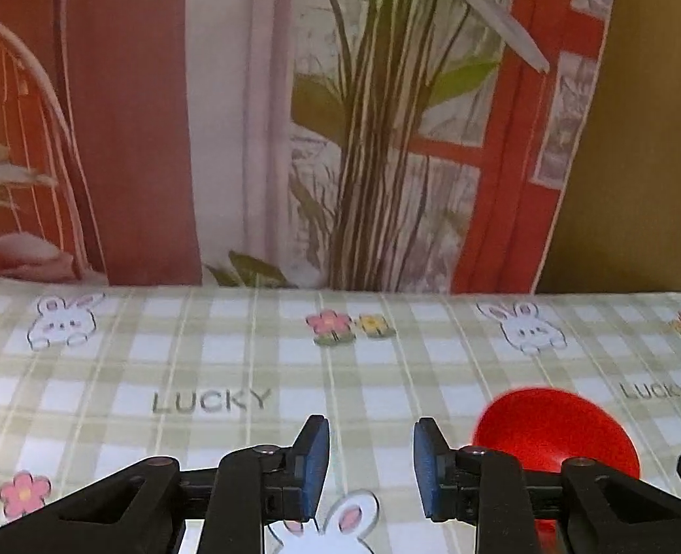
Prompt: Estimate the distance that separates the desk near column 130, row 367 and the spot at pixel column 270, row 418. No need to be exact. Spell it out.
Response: Twelve centimetres.

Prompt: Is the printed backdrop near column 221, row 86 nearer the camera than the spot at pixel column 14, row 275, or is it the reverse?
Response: The printed backdrop near column 221, row 86.

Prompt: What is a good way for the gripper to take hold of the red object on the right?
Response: Pinch it gently by the rim

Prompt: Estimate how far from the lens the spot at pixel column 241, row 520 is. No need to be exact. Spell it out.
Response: Seven centimetres.

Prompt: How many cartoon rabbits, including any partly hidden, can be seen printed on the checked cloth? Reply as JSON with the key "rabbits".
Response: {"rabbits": 3}

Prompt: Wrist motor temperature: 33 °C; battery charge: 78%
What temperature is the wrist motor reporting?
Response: The wrist motor is reporting 33 °C.

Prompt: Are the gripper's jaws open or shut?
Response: The gripper's jaws are open.

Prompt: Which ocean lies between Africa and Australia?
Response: The Indian Ocean lies between Africa and Australia.

